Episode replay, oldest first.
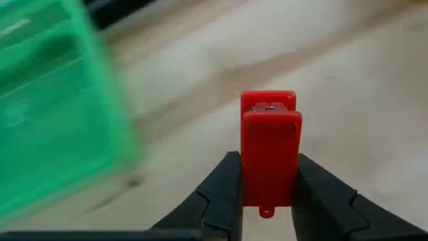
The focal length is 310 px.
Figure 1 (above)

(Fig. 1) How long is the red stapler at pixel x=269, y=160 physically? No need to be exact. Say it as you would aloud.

Four centimetres.

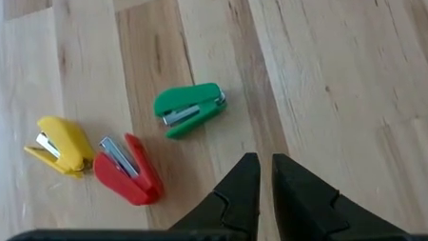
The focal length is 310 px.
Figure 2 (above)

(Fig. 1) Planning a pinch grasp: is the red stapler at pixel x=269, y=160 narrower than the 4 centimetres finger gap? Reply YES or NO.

YES.

